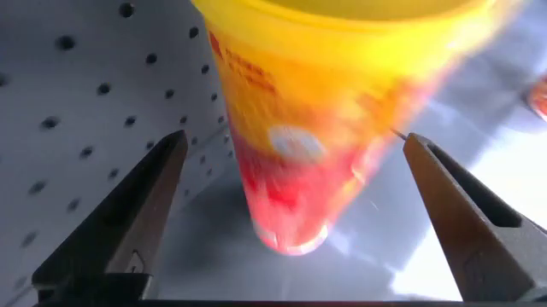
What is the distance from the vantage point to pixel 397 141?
27.6 cm

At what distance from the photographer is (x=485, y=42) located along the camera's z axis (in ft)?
1.141

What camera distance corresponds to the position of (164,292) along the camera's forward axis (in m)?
0.206

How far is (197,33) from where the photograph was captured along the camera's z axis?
14.7 centimetres
